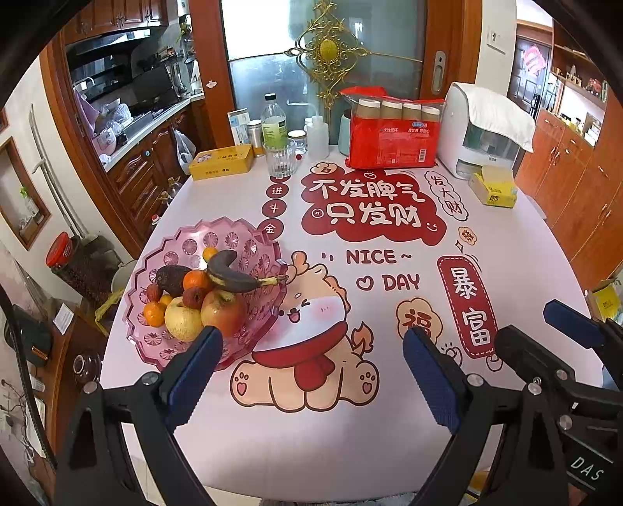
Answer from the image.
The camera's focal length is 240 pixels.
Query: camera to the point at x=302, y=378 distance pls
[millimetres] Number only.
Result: 301
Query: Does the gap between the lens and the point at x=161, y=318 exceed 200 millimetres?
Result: Yes.
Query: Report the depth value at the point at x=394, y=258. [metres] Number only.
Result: 0.422
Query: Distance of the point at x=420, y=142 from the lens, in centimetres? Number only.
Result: 55.3
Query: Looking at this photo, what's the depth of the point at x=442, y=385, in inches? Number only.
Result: 2.8
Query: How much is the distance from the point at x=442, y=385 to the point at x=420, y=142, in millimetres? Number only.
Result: 668
